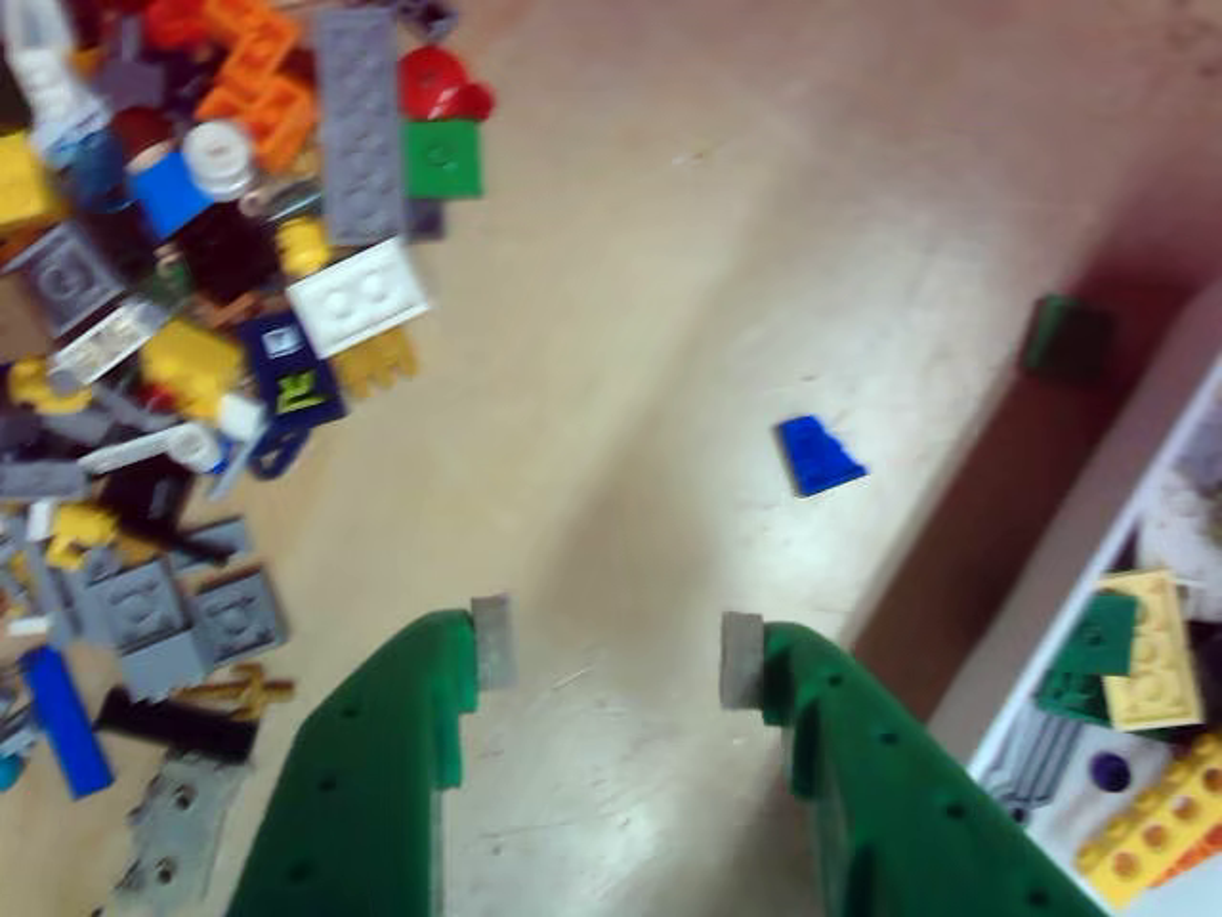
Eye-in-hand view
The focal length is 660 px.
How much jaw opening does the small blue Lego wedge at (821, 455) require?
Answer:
The width across the small blue Lego wedge at (821, 455) works out to 0.020m.
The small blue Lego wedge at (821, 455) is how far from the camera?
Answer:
The small blue Lego wedge at (821, 455) appears at a camera distance of 0.215m.
